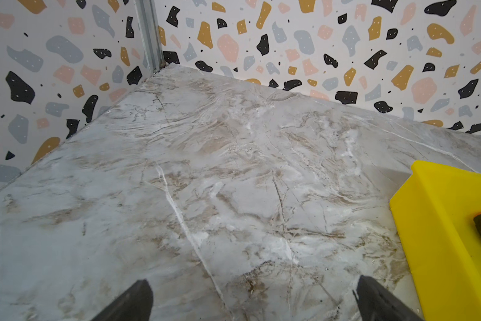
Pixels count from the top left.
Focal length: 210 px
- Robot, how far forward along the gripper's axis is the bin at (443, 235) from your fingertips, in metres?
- 0.100 m
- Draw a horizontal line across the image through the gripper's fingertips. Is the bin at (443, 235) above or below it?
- above
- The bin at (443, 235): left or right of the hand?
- right
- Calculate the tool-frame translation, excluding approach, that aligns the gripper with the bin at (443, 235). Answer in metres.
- 0.196 m right, then 0.061 m down
